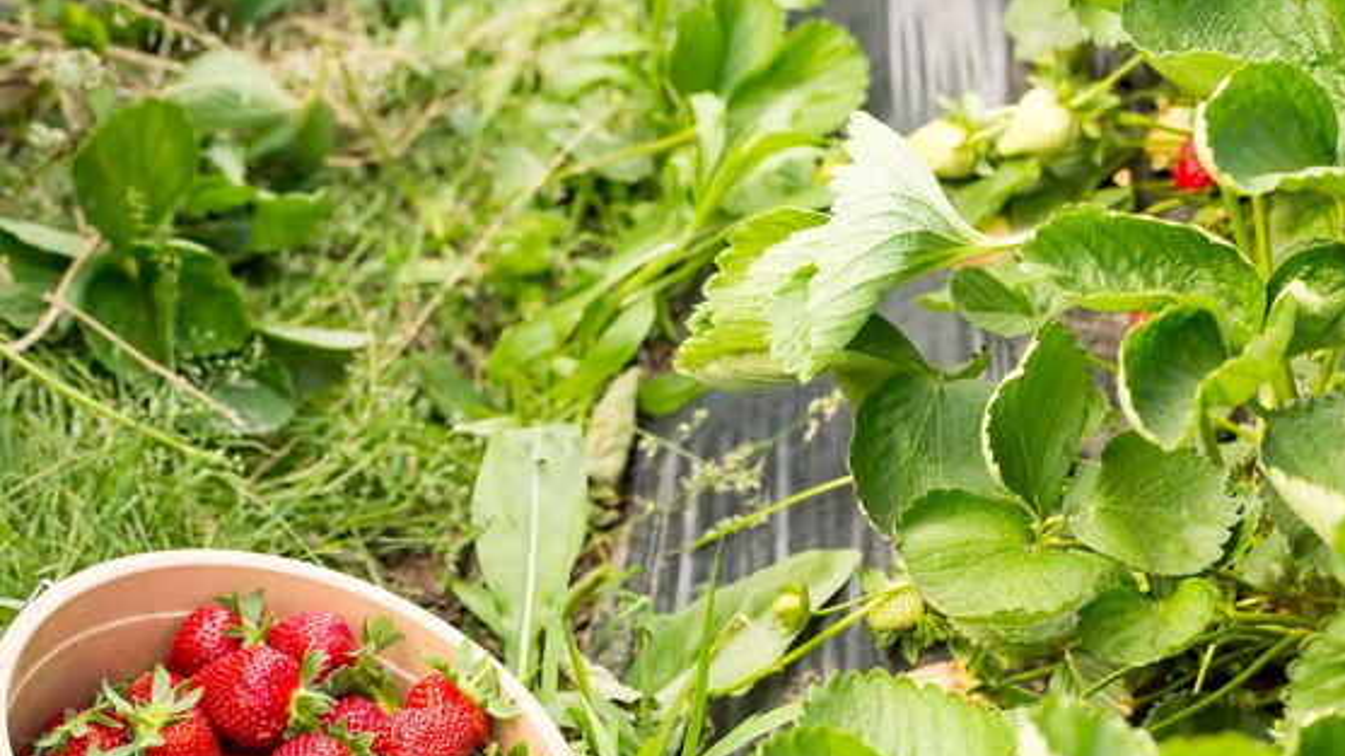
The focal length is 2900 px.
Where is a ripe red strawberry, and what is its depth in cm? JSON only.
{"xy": [257, 696], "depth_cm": 90.5}
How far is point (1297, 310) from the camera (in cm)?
80.3
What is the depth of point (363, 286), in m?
1.25
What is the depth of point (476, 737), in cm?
92.3
